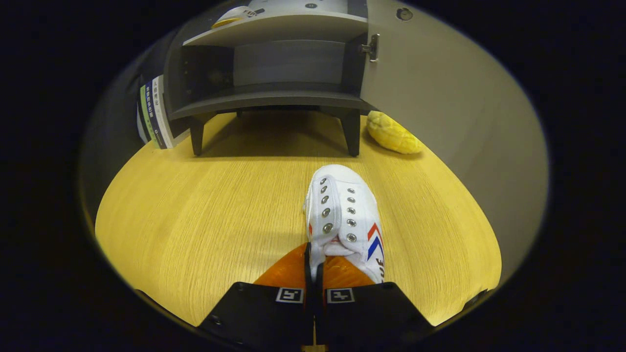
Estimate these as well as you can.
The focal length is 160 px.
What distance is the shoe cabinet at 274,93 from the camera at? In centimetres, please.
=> 21.7
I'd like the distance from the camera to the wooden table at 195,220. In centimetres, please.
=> 16.8
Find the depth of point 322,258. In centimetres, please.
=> 10.6
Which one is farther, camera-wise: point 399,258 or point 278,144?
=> point 278,144
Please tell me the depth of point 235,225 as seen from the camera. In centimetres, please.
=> 17.1
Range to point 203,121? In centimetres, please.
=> 24.1
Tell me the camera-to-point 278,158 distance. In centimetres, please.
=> 27.7
